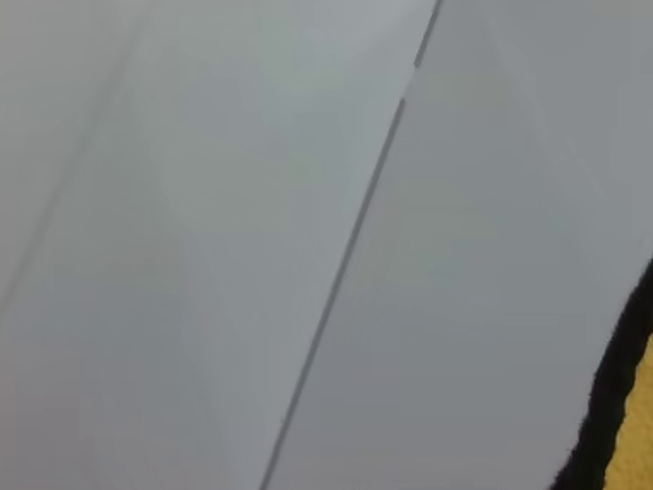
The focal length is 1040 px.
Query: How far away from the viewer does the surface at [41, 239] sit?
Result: around 65.8 centimeters
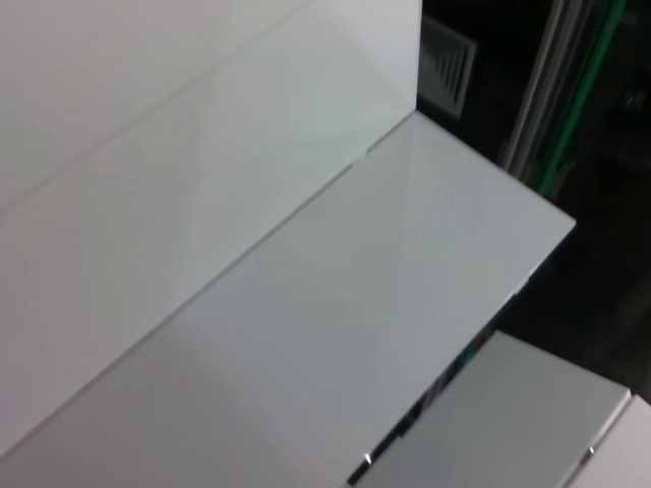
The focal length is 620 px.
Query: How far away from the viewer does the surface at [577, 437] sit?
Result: around 136.4 centimeters
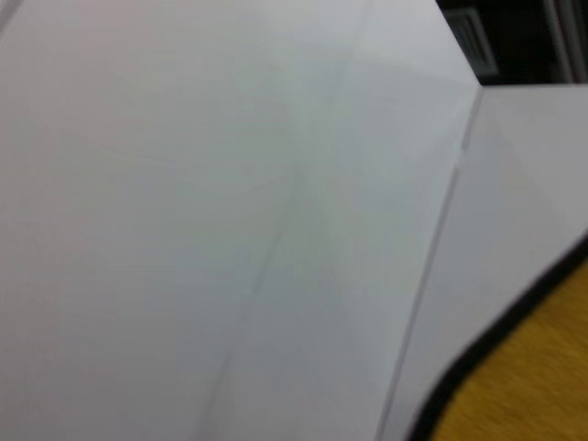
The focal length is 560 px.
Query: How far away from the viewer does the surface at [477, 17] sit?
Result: around 305.0 centimeters
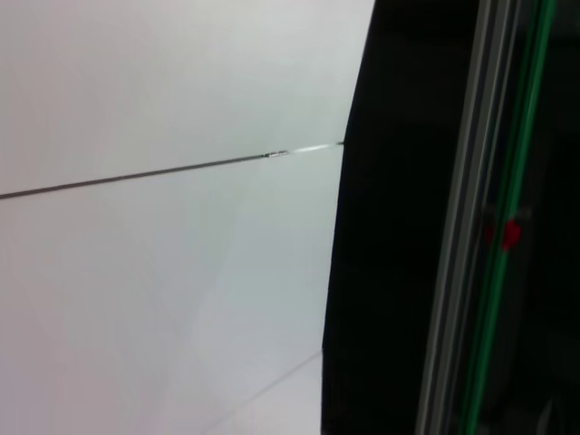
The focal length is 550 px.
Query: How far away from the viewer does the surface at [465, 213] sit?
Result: around 229.2 centimeters
